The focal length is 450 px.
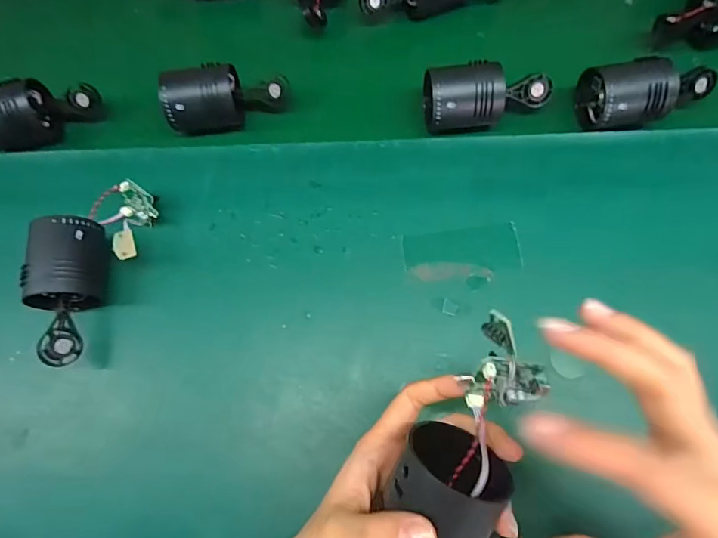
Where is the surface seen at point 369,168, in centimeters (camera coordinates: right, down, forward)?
(1.0, -9.6, 42.6)

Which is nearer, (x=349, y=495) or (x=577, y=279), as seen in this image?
(x=349, y=495)

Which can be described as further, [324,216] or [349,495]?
[324,216]

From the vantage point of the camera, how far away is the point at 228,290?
395mm

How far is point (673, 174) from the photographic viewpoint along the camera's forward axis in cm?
41.1

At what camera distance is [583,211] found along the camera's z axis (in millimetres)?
406

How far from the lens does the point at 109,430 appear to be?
35.5cm

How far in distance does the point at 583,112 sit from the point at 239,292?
368 millimetres

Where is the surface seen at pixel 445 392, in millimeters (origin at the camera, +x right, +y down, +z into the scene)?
(49, 70, 254)

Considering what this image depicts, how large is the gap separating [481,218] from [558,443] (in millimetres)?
275

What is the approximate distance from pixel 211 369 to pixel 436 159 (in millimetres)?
281

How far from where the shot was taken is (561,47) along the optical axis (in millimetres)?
1002

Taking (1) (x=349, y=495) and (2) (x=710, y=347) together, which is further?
(2) (x=710, y=347)

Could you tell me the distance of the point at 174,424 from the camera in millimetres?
358

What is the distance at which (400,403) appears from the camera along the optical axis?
0.849 feet

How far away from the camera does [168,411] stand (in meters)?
0.36

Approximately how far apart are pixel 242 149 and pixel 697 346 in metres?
0.44

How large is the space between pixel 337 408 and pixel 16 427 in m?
0.26

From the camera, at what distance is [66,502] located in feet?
1.10

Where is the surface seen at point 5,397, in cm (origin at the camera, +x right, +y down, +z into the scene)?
(-29.9, 10.8, 37.9)

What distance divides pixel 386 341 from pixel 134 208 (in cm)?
25.7
